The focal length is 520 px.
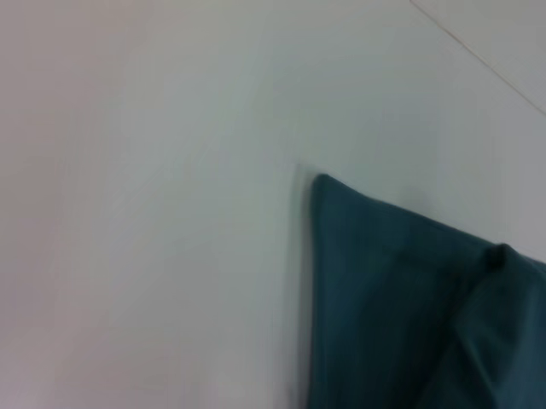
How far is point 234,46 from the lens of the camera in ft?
0.721

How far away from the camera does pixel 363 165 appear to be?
24.4 cm

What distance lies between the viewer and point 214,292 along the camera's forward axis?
0.185 m

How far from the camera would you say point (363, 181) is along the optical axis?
241mm

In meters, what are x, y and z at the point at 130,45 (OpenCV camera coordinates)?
(-0.050, -0.060, 0.192)

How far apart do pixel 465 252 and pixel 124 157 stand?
0.563 feet

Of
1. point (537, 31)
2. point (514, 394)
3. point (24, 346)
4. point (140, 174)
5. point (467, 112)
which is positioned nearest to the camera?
point (24, 346)

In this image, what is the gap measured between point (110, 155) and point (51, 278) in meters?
0.045

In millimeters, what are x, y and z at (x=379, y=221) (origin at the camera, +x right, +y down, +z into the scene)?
(51, 6, 237)

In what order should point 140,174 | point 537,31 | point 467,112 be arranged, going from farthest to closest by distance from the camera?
point 537,31 > point 467,112 > point 140,174

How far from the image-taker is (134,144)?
183mm

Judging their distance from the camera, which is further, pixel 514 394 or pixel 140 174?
pixel 514 394

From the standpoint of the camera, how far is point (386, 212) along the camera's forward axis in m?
0.241

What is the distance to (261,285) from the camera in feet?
0.644

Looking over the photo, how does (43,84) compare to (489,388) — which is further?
(489,388)

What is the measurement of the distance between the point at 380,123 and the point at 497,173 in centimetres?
9.2

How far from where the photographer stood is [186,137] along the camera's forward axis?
0.640 feet

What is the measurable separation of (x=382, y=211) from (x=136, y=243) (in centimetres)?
11.7

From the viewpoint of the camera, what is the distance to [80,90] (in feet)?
0.581

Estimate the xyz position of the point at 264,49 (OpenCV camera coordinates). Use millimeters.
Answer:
(-2, -69, 228)

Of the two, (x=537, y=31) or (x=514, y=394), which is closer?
(x=514, y=394)

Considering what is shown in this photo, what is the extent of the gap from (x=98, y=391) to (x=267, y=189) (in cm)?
9.6

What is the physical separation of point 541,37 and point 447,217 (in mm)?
203
